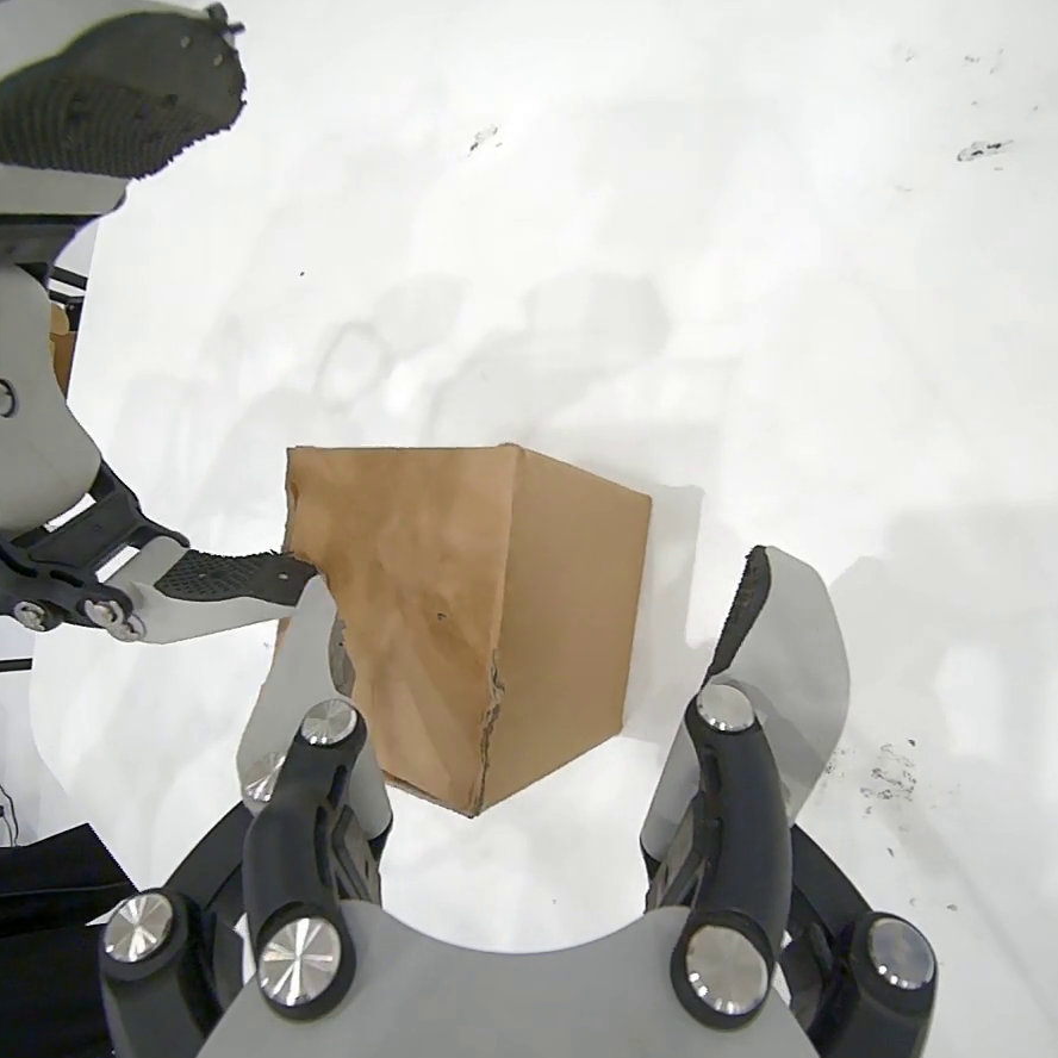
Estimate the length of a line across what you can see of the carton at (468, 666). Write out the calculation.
Real size ≈ 7.9 cm
Edge pixels: (468, 448), (468, 816)
Apparent size = 816 - 448 = 368 px
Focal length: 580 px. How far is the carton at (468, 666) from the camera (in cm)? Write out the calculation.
Distance = focal length · real size / apparent size = 580 · 7.9 / 368 = 12.5 cm
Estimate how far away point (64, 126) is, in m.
0.091
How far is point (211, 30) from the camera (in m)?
0.095
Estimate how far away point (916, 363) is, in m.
0.147
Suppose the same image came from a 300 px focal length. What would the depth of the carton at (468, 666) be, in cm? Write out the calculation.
Distance = focal length · real size / apparent size = 300 · 7.9 / 368 = 6.4 cm
